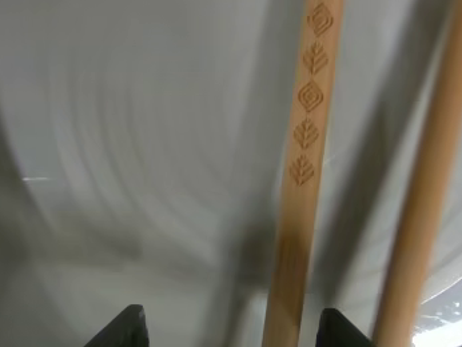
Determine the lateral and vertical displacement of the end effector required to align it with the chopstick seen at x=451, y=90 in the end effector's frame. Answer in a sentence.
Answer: It's 4.9 centimetres right and 4.8 centimetres up in the gripper's frame.
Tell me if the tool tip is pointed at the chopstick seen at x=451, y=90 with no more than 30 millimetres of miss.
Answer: No.
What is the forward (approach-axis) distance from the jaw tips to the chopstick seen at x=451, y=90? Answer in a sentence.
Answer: The approach depth from the fingertips to the chopstick seen at x=451, y=90 is about 2.0 centimetres.
